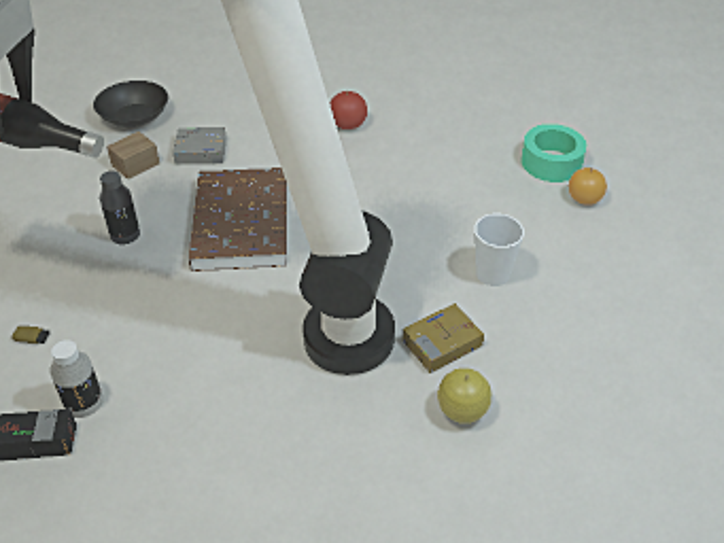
So how much further back is the bowl located at [130, 102] than the bottle located at [75, 380], then (inches)? Round it.
22 inches.
Give me the depth of the point at [291, 11]. Report lengths in inches. Round it.
34 inches.
Which would the camera see as farther away: the point at [126, 145] or the point at [370, 359]?
The point at [126, 145].
